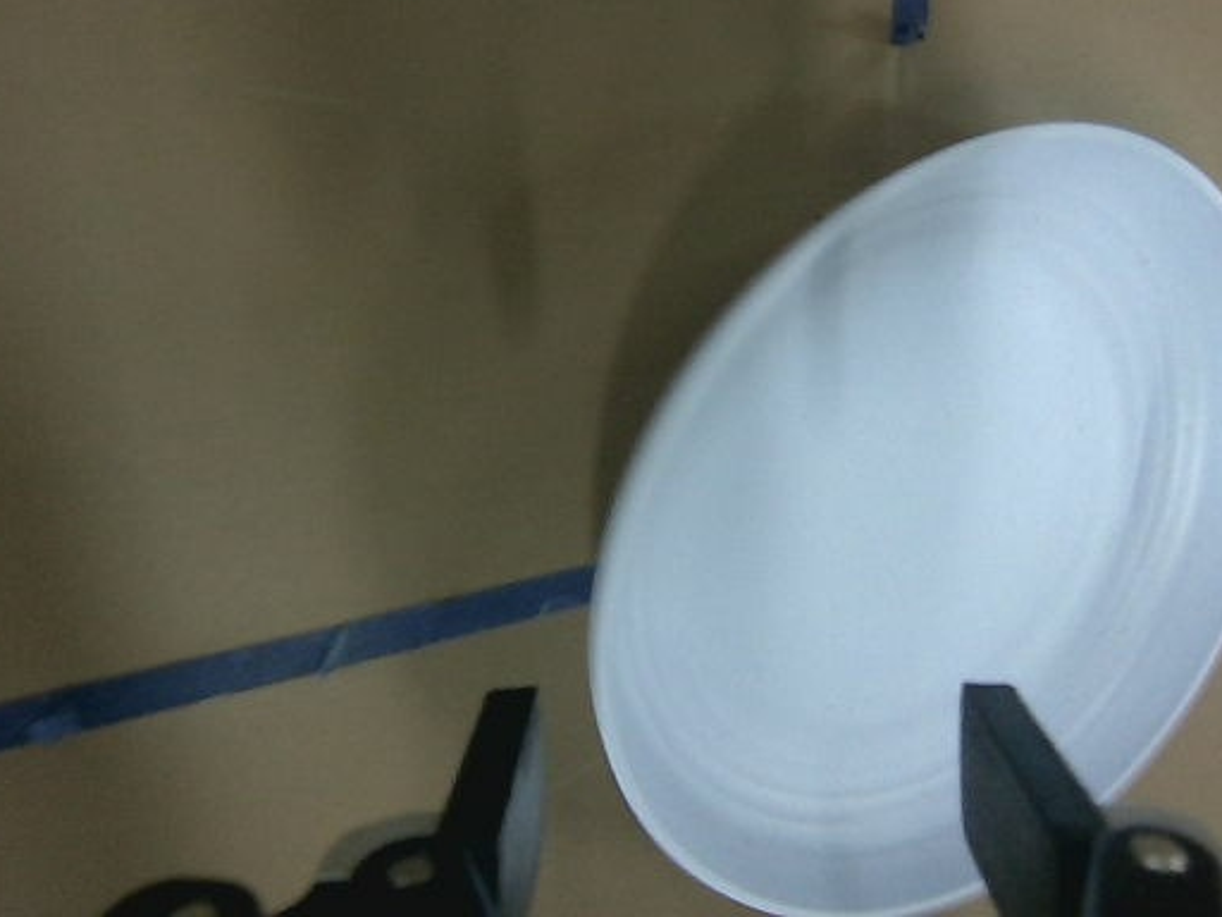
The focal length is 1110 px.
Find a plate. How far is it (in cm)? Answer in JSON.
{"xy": [941, 509], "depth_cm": 28.1}
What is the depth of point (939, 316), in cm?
26.2
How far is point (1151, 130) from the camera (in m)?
0.282
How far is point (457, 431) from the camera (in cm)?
22.4
